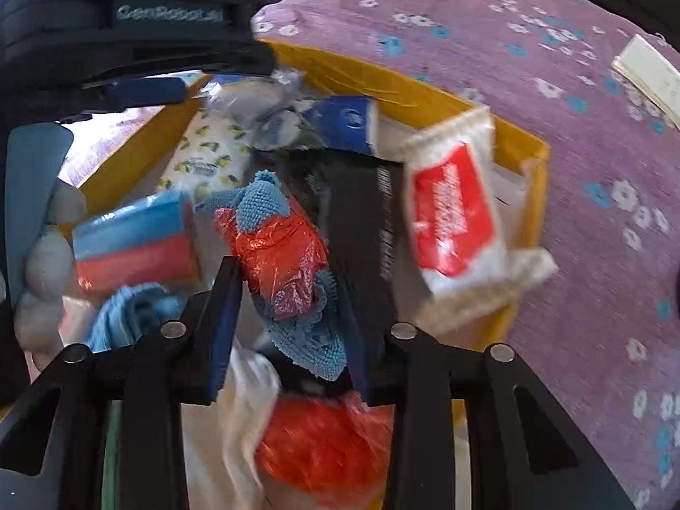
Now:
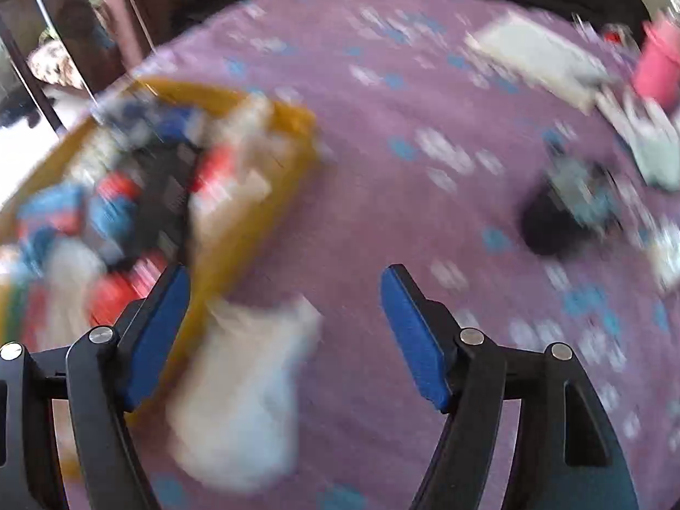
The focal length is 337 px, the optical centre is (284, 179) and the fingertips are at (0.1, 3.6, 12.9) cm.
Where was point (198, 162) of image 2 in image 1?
[399, 187]
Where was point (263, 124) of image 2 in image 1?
[490, 148]
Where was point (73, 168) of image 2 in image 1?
[172, 173]
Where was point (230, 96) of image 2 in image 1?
[415, 89]
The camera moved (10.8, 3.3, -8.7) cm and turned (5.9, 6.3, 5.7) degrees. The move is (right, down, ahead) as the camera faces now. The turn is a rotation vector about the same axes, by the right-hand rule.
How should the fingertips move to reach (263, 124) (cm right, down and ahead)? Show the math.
Match in image 1: (490, 148)
Lens distortion: too large to triangulate
Estimated depth ≈ 25.4 cm
Right of the camera = (x - centre x) × depth / focal length = (263 - 284) × 25.4 / 337 = -1.6 cm
Down from the camera = (y - centre y) × depth / focal length = (124 - 179) × 25.4 / 337 = -4.1 cm
Offset = (right, down, depth) - fingertips = (-1.6, -4.1, 25.4) - (0.1, 3.6, 12.9) = (-1.7, -7.7, 12.5) cm
Between the fingers? no
